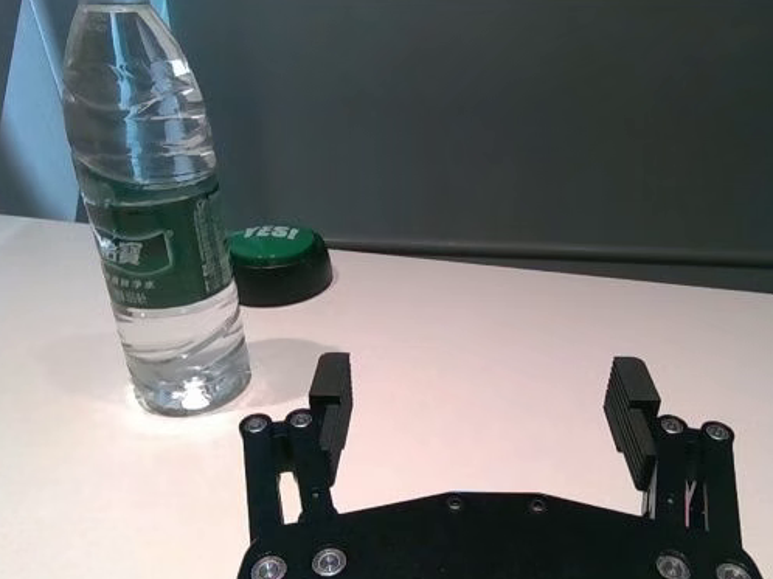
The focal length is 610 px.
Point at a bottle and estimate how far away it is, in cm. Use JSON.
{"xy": [134, 107], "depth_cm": 24.6}
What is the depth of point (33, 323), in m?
0.406
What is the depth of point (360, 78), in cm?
93.5
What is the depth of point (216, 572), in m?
0.244
